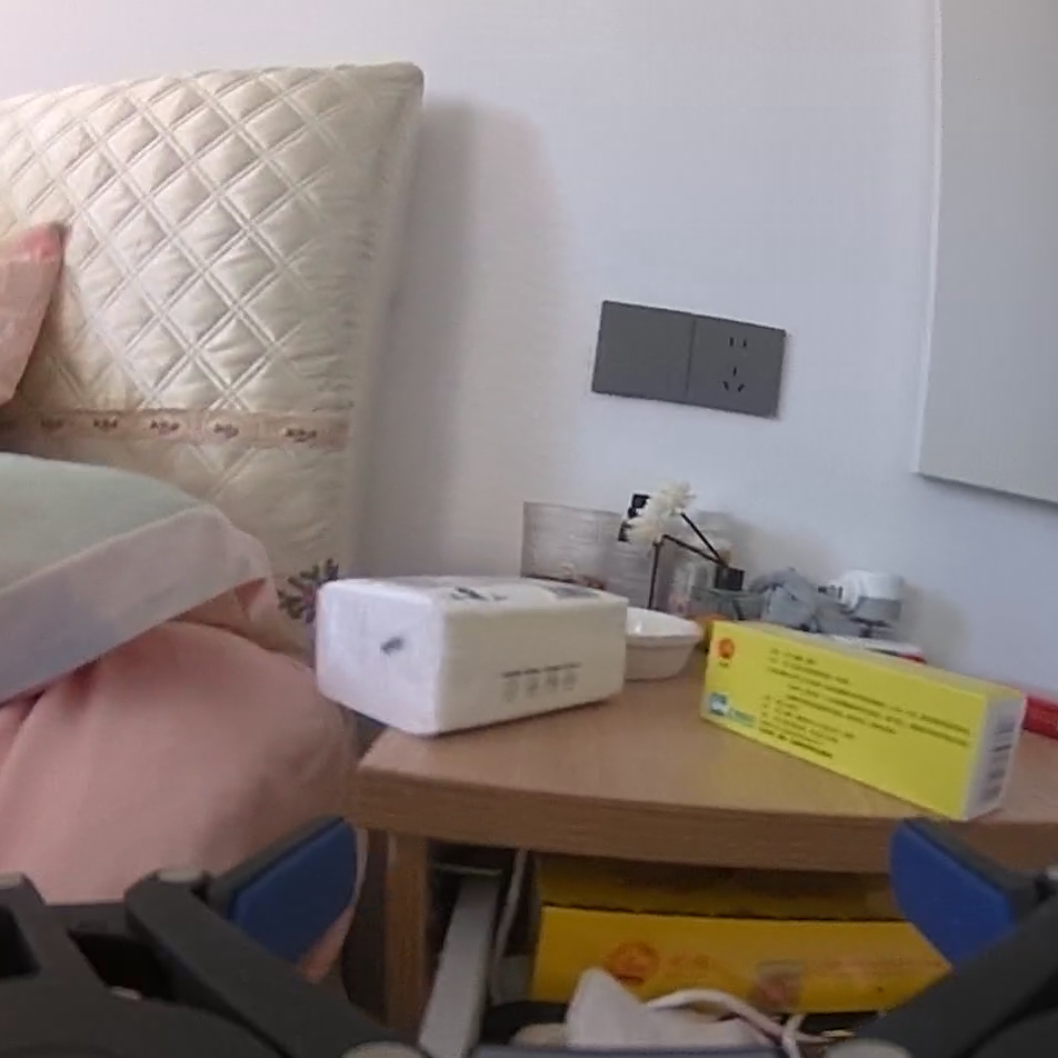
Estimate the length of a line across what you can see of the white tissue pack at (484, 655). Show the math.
Actual size ≈ 15.6 cm
Endpoints: (317, 655), (624, 655)
Size in pixels = 624 − 317 = 307 px
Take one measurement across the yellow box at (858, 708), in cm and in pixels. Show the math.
Actual size ≈ 5.5 cm
Endpoints: (842, 773), (873, 653)
Size in pixels = √((873 − 842)² + (773 − 653)²) = 124 px
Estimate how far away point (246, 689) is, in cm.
45.8
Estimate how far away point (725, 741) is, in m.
0.393
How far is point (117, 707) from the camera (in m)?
0.339
